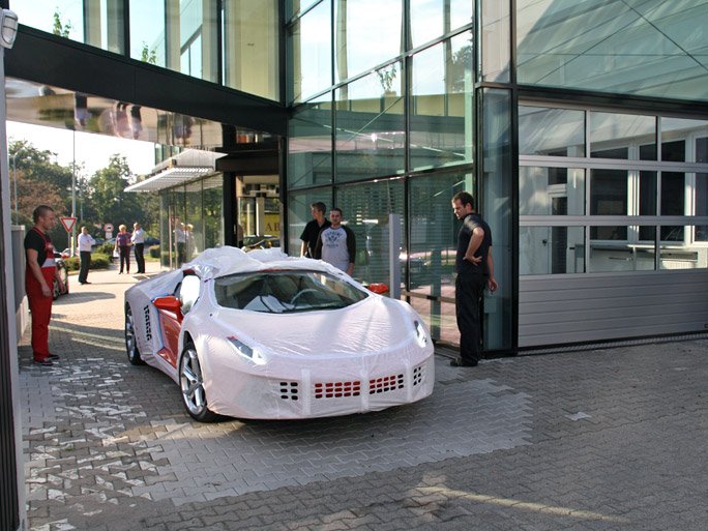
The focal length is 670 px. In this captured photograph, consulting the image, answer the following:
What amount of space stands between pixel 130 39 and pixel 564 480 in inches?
363

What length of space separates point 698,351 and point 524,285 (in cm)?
238

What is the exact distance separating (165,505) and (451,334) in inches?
210

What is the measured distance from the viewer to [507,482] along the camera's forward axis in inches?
171

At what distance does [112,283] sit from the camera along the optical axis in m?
21.9

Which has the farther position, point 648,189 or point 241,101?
point 241,101

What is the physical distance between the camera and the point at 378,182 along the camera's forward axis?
35.1ft

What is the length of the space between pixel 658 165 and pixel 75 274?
25069mm

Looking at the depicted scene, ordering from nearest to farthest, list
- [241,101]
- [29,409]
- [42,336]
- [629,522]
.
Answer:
[629,522], [29,409], [42,336], [241,101]

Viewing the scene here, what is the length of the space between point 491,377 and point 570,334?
7.11 feet

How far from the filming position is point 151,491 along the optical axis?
14.0ft

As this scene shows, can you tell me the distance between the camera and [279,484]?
4.34 metres

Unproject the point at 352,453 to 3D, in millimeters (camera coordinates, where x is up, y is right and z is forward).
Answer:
(-1384, -11, 4899)

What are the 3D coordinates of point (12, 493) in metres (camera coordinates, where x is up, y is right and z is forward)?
(-1.05, -1.57, 3.10)

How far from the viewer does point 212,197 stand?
22287 millimetres

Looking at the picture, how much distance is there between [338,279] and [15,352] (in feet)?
12.5

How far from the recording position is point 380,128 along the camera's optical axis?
10.6m

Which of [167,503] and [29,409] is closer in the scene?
[167,503]

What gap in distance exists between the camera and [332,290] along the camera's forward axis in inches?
257

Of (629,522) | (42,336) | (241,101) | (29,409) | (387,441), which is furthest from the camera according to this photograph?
(241,101)

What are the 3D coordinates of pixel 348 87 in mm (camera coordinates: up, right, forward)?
(3149, -99, 11792)

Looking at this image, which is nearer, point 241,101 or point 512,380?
point 512,380

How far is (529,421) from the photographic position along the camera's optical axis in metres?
5.65
